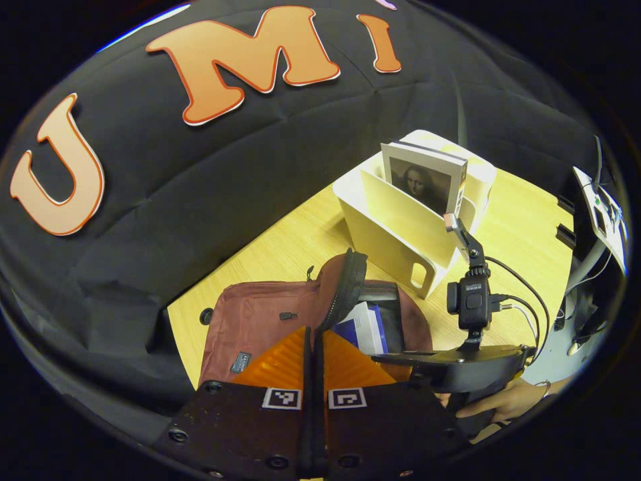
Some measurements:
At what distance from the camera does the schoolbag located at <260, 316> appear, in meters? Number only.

0.341

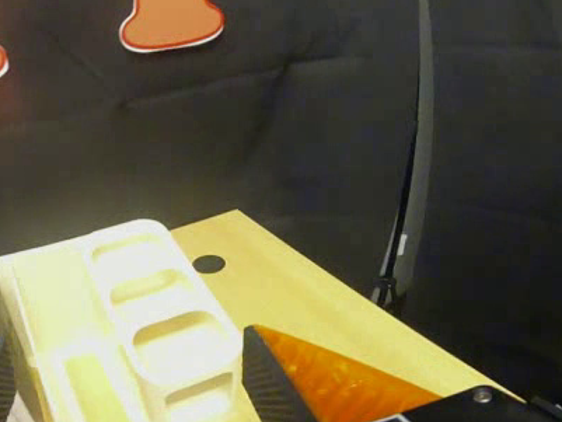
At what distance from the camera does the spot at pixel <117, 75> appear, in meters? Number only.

0.550

